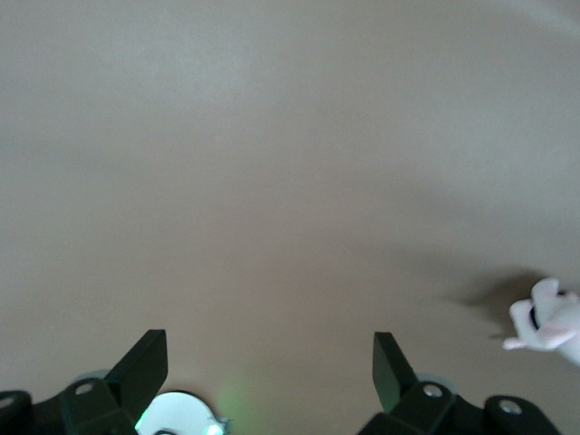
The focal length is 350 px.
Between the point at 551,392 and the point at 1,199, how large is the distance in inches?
41.94

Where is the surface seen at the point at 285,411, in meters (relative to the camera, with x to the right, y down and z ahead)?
(-0.015, 0.381, 0.698)

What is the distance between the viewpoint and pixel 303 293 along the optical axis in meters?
0.629

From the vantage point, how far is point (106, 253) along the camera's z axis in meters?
0.631

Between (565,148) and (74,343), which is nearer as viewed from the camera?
(565,148)

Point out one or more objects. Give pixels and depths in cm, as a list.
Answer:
- small pale plush [547,322]: 52.2 cm

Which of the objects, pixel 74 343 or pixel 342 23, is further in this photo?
pixel 74 343

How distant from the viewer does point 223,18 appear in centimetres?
51.8

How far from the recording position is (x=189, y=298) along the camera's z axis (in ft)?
2.117

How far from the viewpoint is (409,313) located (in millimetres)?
626

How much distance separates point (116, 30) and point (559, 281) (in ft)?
2.709

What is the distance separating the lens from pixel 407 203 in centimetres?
57.5

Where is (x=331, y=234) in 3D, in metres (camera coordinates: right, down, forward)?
(0.065, 0.022, 0.597)

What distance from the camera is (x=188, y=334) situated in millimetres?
666

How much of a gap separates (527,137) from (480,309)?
298 mm

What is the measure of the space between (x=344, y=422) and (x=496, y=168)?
55.1 centimetres

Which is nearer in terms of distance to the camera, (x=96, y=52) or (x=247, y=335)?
(x=96, y=52)

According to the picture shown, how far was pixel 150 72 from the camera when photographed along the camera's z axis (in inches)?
21.43
